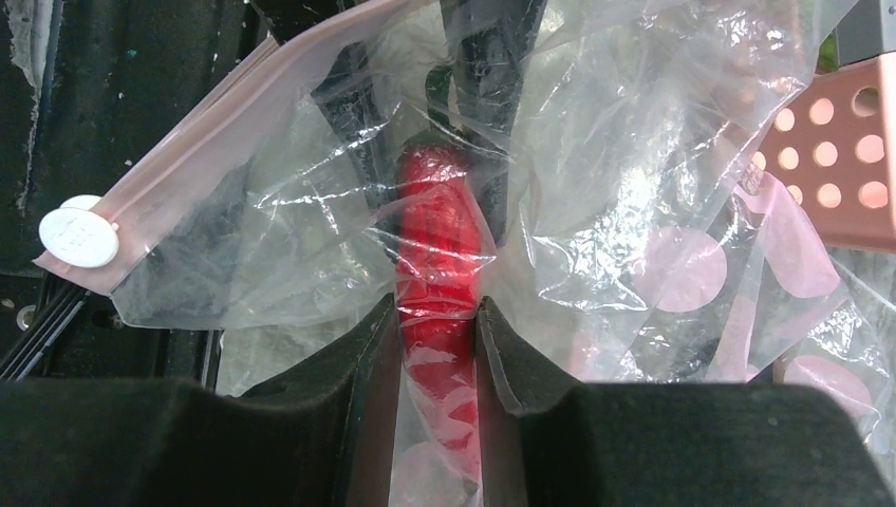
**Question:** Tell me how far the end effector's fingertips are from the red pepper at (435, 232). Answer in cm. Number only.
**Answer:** 3.9

